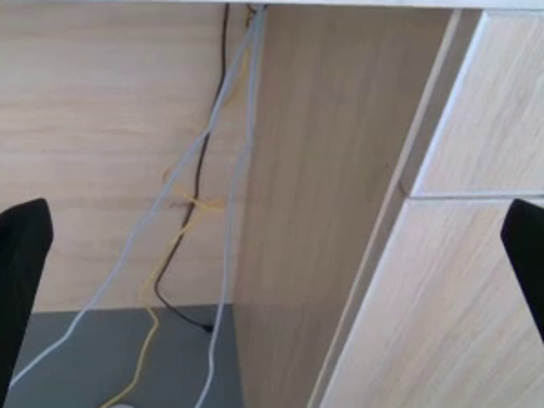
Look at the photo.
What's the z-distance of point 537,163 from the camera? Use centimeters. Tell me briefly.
In camera coordinates, point 537,163 has a depth of 38 centimetres.

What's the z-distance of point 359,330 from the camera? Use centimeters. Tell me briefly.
In camera coordinates, point 359,330 has a depth of 49 centimetres.

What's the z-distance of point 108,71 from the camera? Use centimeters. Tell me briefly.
In camera coordinates, point 108,71 has a depth of 86 centimetres.

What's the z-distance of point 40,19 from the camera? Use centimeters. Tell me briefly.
In camera coordinates, point 40,19 has a depth of 79 centimetres.

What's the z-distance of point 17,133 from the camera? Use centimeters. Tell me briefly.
In camera coordinates, point 17,133 has a depth of 91 centimetres.

